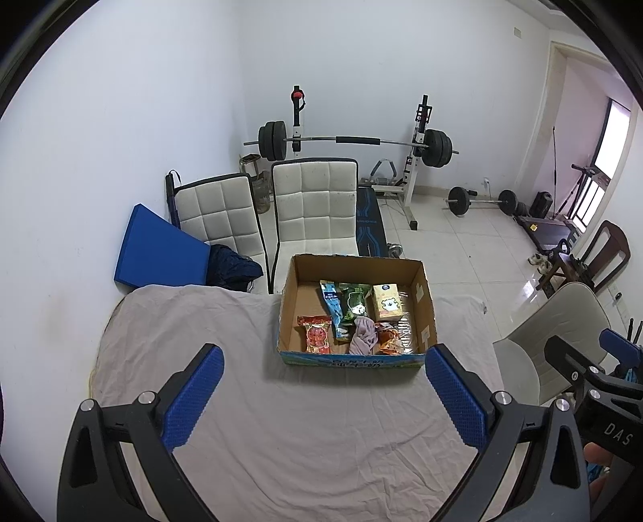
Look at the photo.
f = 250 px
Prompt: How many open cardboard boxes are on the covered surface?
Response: There is one open cardboard box.

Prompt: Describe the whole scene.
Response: An open cardboard box holding several snack packets and a crumpled cloth sits on a surface covered with a pale sheet. Behind it are light-coloured padded chairs and a barbell on a rack in a white-walled room. Dark gripper jaws with blue pads reach in from the bottom of the view.

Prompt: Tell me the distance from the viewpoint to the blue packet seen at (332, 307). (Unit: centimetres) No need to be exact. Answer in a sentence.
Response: Seen from the camera, the blue packet seen at (332, 307) lies at a depth of 60 cm.

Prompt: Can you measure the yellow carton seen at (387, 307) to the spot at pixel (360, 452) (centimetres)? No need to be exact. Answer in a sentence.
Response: distance from the yellow carton seen at (387, 307) to the spot at pixel (360, 452) is roughly 34 cm

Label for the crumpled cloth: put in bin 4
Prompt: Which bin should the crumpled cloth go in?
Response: Bin 4

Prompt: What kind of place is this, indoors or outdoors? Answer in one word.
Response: Indoors

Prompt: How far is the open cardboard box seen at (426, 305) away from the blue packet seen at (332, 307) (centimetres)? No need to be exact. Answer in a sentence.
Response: The real-world distance between the open cardboard box seen at (426, 305) and the blue packet seen at (332, 307) is approximately 23 cm.

